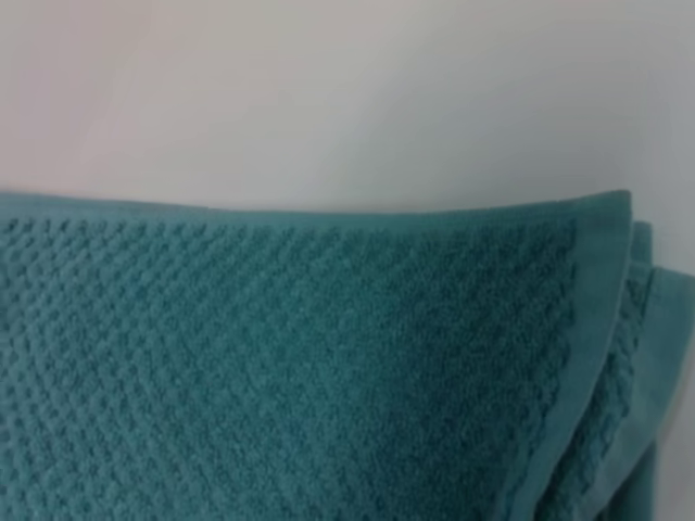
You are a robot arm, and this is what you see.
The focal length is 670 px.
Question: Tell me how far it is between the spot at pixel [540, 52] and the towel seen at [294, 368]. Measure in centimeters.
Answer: 12.6 cm

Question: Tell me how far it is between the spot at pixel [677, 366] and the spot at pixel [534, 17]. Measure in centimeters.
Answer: 11.5 cm

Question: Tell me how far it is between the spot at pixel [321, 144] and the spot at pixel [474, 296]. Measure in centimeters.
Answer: 6.9 cm

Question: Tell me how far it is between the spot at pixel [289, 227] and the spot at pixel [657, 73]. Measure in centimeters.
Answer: 12.3 cm

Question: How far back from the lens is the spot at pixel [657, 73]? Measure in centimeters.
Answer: 20.8 cm

